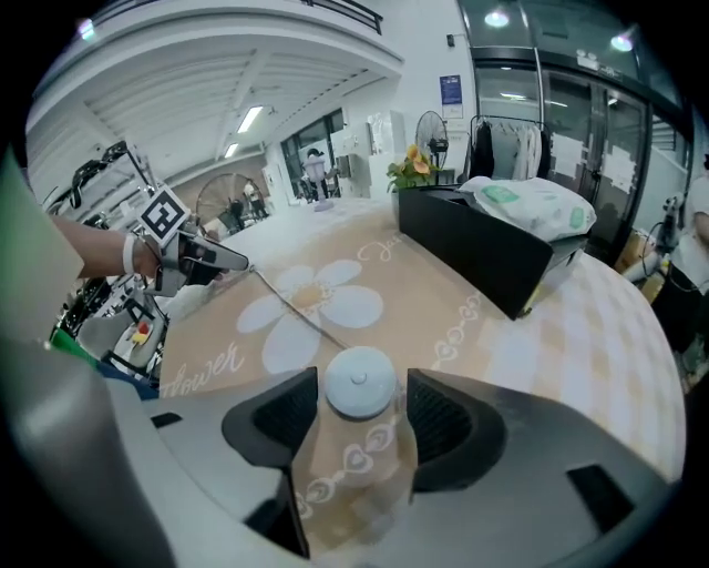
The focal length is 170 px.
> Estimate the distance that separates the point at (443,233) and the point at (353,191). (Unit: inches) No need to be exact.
135 in
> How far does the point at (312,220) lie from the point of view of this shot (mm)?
478 mm
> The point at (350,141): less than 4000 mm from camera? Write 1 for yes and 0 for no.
1
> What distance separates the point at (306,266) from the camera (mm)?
265 mm
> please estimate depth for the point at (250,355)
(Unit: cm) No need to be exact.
15 cm
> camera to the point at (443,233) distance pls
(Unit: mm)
202 mm
